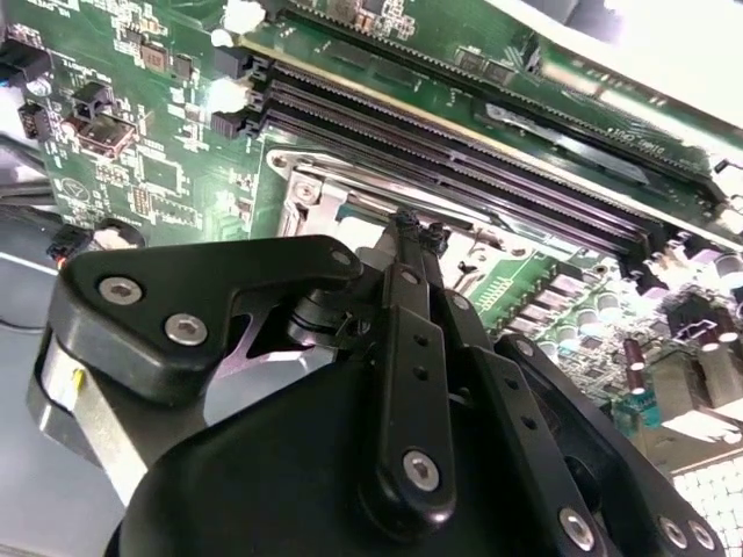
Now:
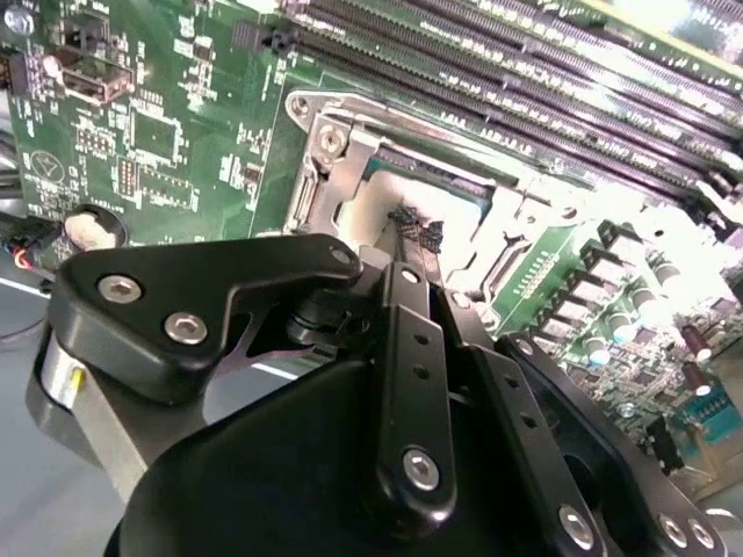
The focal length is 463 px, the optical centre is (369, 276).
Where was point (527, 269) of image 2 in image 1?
[485, 289]
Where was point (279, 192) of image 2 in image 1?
[268, 220]
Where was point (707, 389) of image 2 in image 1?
[642, 390]
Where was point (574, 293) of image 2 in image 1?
[524, 312]
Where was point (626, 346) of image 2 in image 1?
[576, 349]
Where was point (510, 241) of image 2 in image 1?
[466, 270]
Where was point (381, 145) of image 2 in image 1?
[349, 196]
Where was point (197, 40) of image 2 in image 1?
[188, 106]
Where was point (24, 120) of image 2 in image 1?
[52, 155]
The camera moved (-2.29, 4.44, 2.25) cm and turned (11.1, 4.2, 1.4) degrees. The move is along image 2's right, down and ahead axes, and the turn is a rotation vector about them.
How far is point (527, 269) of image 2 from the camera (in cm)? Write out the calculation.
Match in image 1: (485, 289)
Lens distortion: small
With the camera's turn undone = (485, 289) rotated by (-11.1, -4.2, -1.4) degrees = (453, 377)
Shift in y = 377 - 269 = 108 px
Pixels from centre = 377 - 276 = 101 px
Depth = (focal length * move down - pixels from centre * move ahead) / shift = (463 * 4.44 - 101 * 2.25) / 108 = (2055.72 - 227.25) / 108 = 1828.47 / 108 = 16.9 cm
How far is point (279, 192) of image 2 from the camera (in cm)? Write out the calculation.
Match in image 1: (268, 220)
Lens distortion: small
With the camera's turn undone = (268, 220) rotated by (-11.1, -4.2, -1.4) degrees = (232, 313)
Shift in y = 313 - 192 = 121 px
Pixels from centre = 313 - 276 = 37 px
Depth = (focal length * move down - pixels from centre * move ahead) / shift = (463 * 4.44 - 37 * 2.25) / 121 = (2055.72 - 83.25) / 121 = 1972.47 / 121 = 16.3 cm
